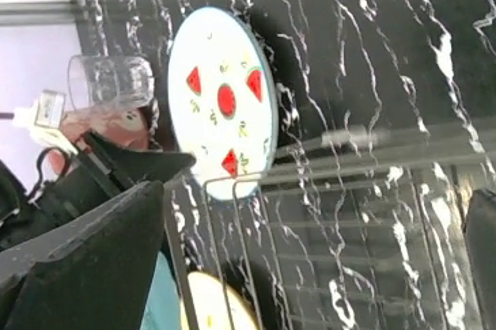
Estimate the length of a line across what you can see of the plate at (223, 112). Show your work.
Actual span ≈ 20.6 cm
Edge pixels: (209, 8), (235, 197)
Span in pixels = √((235 − 209)² + (197 − 8)²) = 191 px
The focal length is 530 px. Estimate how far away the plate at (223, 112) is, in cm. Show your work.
Distance = focal length × actual span ÷ span in pixels = 530 × 20.6 ÷ 191 = 57.2 cm
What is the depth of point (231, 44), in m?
0.540
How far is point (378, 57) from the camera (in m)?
0.406
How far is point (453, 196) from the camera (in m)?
0.372
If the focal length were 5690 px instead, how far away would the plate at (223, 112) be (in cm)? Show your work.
Distance = focal length × actual span ÷ span in pixels = 5690 × 20.6 ÷ 191 = 613.7 cm
